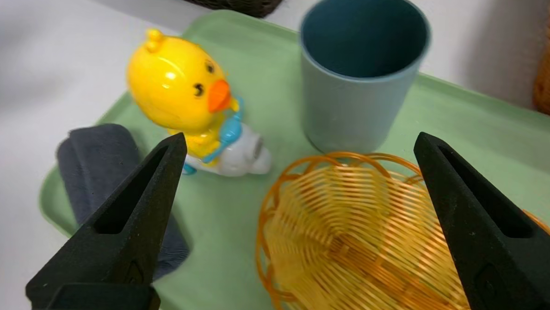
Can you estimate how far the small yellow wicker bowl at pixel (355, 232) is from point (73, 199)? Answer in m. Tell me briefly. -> I'd say 0.194 m.
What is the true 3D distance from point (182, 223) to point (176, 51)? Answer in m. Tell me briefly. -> Estimated: 0.135 m.
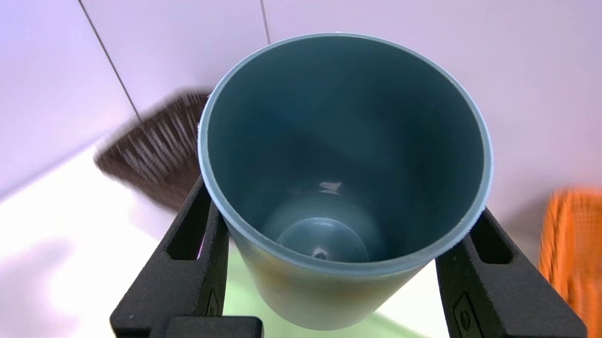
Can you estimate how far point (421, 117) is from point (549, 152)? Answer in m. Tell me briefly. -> I'd say 0.271 m.
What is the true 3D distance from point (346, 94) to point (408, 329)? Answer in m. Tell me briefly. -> Estimated: 0.271 m.
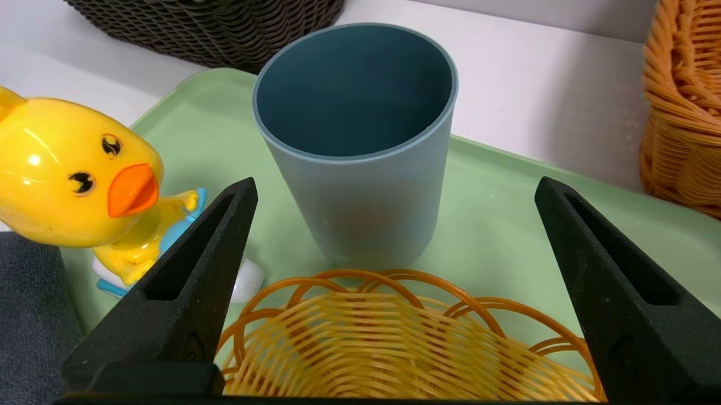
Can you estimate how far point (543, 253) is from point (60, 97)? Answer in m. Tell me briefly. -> I'd say 0.412 m.
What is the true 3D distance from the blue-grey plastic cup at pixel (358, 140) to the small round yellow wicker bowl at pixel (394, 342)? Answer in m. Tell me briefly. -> Estimated: 0.098 m.
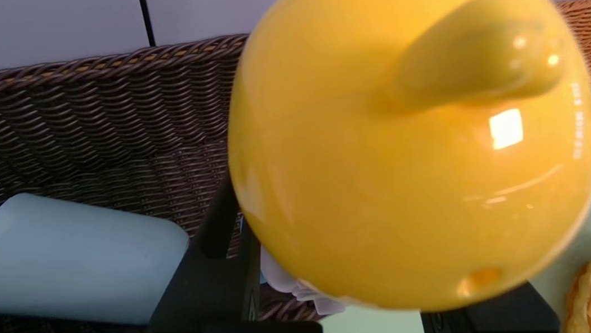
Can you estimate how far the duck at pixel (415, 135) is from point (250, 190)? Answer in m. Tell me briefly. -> I'd say 0.037 m.
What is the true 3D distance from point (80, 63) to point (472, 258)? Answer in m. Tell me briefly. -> Estimated: 0.249 m.
